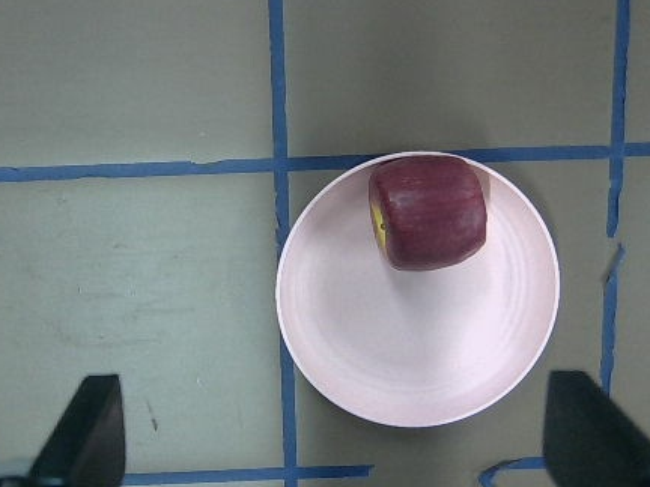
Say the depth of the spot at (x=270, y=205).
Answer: about 50.6 cm
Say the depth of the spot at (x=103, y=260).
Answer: about 50.6 cm
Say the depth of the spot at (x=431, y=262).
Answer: about 44.8 cm
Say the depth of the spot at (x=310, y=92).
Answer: about 49.2 cm
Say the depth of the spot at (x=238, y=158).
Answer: about 49.8 cm
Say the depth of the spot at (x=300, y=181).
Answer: about 50.4 cm
